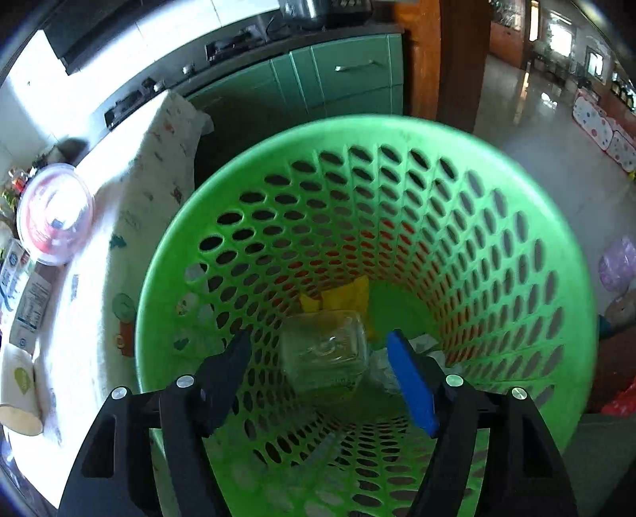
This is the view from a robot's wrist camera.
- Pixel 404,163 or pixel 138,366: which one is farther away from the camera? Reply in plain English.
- When pixel 404,163 and pixel 138,366 are compared by camera distance, the farther is pixel 404,163.
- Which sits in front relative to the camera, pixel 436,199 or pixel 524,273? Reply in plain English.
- Depth-wise, of pixel 436,199 and pixel 524,273, the nearer is pixel 524,273.
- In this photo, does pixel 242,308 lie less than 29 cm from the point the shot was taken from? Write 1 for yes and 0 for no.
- 1
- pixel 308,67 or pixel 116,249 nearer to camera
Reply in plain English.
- Of pixel 308,67 and pixel 116,249, the camera is closer to pixel 116,249.
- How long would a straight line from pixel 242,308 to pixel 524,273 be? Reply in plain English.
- The distance from pixel 242,308 to pixel 524,273 is 23.0 cm.
